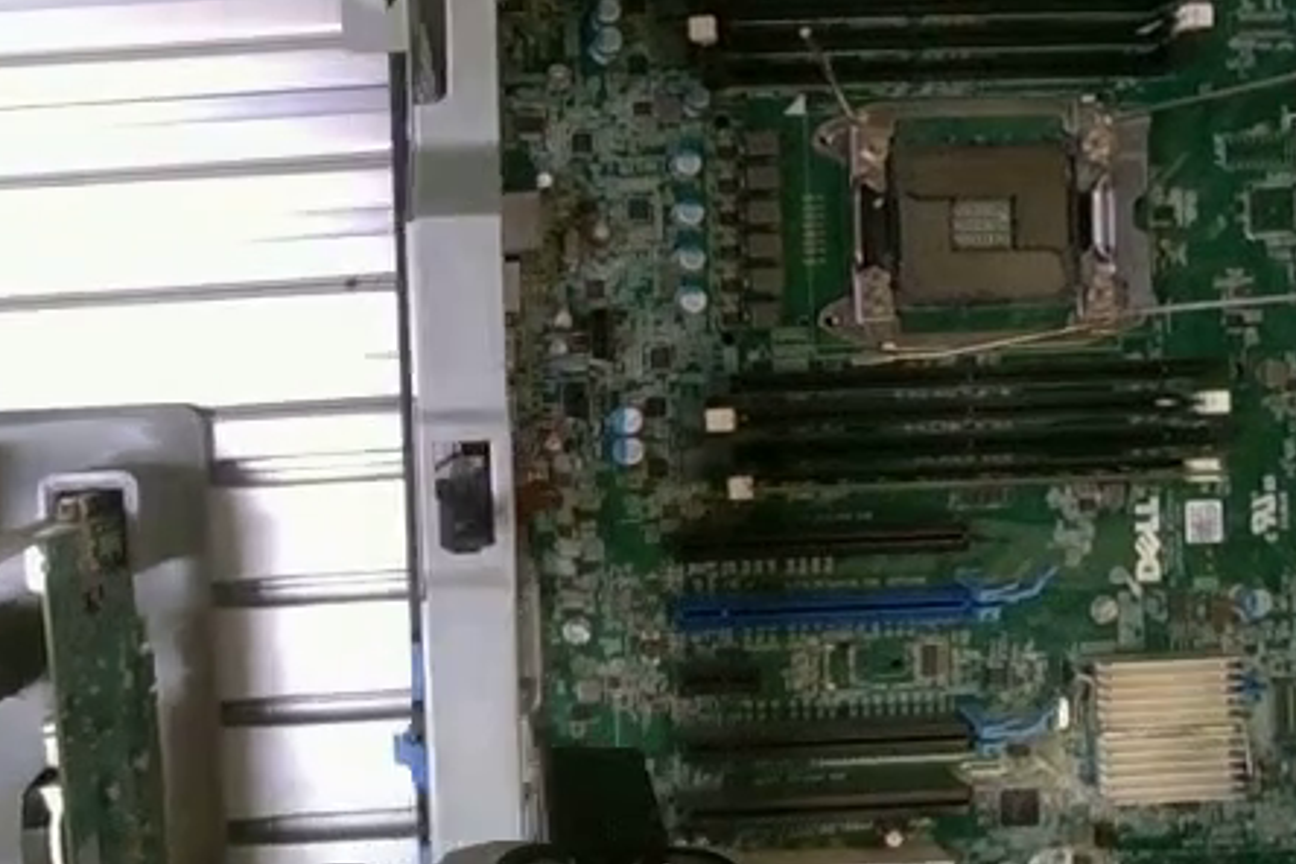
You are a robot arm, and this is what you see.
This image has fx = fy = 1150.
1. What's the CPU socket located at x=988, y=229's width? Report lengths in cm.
About 8.2 centimetres
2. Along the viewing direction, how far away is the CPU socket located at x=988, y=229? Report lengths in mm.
About 350 millimetres
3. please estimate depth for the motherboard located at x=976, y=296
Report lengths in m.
About 0.350 metres
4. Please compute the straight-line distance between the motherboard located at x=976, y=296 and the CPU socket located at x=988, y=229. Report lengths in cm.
About 2.1 centimetres
